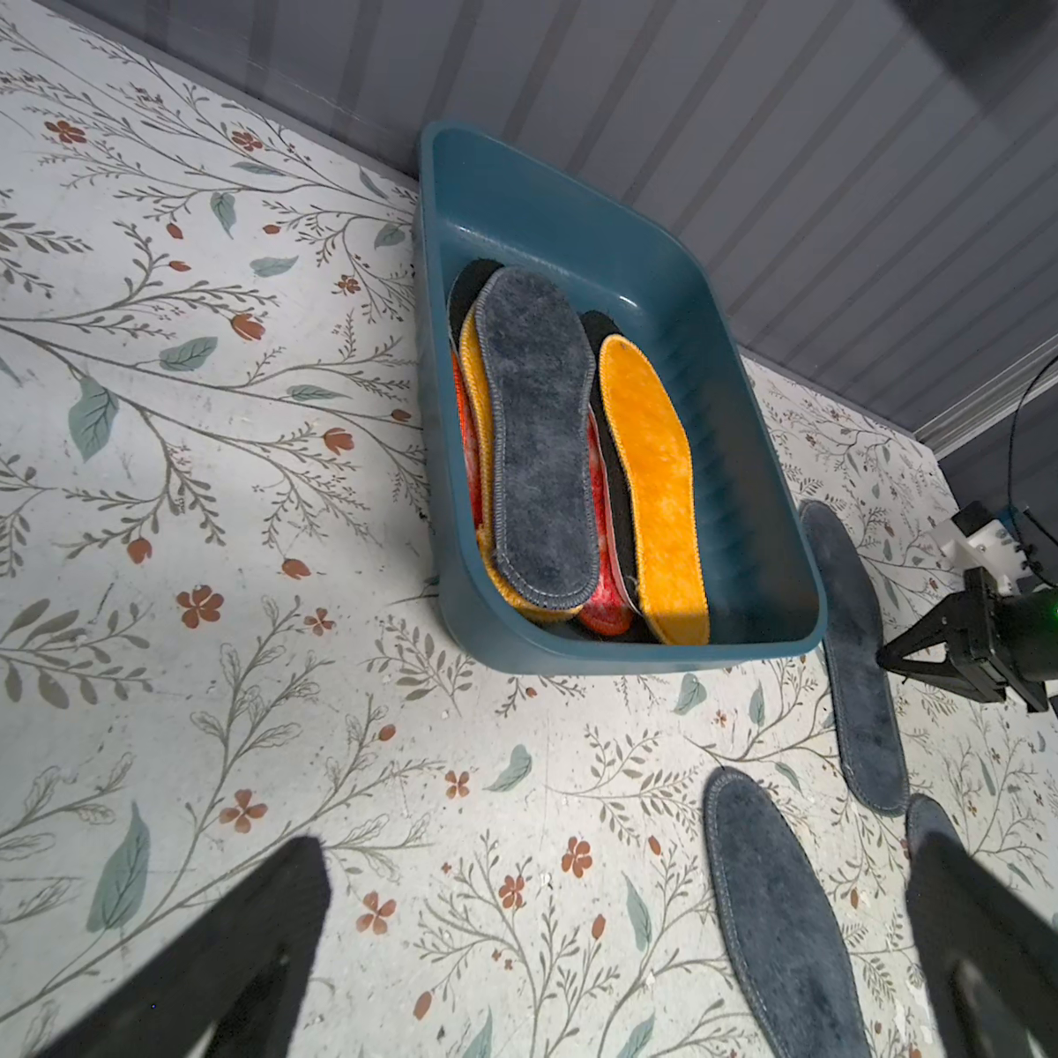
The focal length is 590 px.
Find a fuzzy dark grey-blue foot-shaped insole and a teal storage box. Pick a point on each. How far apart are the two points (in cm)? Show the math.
Fuzzy dark grey-blue foot-shaped insole: at (871, 747), depth ≈ 44.3 cm
Teal storage box: at (501, 207), depth ≈ 43.7 cm
Offset in the image plane ≈ 46.5 cm
Depth offset = 44.3 - 43.7 = 0.6 cm
Total distance = √(offset in the image plane² + depth offset²) = √(46.5² + 0.6²) = 46.5 cm
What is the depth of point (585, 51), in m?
0.427
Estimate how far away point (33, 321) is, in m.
0.255
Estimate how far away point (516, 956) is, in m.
0.248
